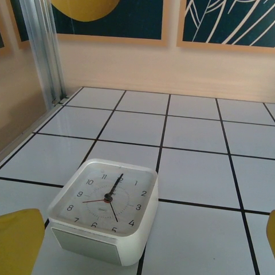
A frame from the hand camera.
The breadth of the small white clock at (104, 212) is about 0.093 m.
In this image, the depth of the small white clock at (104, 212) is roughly 0.194 m.
